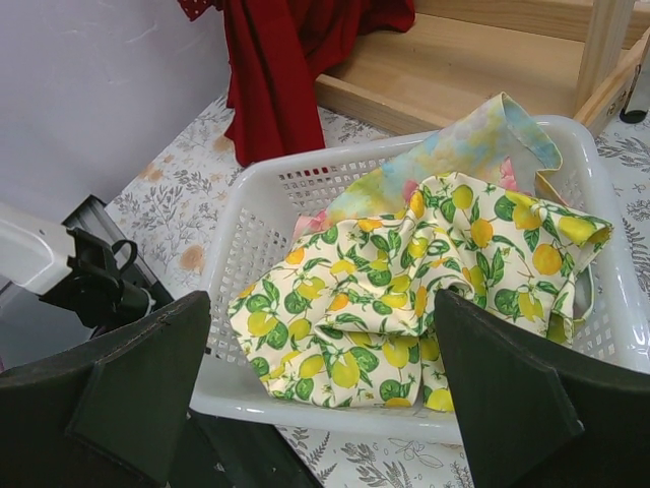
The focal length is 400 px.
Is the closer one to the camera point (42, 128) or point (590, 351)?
point (590, 351)

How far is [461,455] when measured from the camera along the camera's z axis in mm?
336

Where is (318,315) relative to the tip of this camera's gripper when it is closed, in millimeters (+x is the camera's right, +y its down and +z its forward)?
(-5, 40, 202)

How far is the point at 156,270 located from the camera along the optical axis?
0.58m

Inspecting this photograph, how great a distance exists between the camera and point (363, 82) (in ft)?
1.99

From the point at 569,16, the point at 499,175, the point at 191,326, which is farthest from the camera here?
the point at 569,16

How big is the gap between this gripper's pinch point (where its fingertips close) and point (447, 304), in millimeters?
45

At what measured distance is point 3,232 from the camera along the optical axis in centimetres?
37.0

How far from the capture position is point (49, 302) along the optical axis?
0.43 metres

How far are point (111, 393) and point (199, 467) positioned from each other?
398mm

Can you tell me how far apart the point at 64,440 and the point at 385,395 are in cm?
26.6

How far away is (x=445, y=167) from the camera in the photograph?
35.2 centimetres

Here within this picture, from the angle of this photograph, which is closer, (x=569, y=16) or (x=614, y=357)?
(x=614, y=357)

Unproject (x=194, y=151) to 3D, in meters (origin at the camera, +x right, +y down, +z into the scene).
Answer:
(-0.227, -0.167, 0.691)

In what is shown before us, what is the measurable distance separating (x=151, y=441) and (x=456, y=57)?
1.988ft

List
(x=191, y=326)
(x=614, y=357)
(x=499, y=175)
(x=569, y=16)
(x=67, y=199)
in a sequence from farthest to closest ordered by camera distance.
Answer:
1. (x=67, y=199)
2. (x=569, y=16)
3. (x=499, y=175)
4. (x=614, y=357)
5. (x=191, y=326)

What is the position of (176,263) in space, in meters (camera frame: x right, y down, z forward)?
(-0.215, 0.022, 0.573)

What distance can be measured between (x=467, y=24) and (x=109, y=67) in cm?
56.9

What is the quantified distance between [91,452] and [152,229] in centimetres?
60.6

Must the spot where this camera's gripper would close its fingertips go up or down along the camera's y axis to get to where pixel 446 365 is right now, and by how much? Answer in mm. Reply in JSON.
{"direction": "down", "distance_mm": 21}

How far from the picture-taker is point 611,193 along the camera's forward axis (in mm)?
290

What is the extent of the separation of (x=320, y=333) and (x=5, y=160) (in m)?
0.62

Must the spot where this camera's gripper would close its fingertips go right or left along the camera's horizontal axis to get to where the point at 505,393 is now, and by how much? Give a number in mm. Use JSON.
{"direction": "right", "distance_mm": 43}

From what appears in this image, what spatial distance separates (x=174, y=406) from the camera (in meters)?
0.11

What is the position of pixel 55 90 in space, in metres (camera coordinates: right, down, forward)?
(-0.423, -0.246, 0.617)

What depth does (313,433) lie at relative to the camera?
1.278 ft

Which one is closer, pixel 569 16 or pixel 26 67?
pixel 569 16
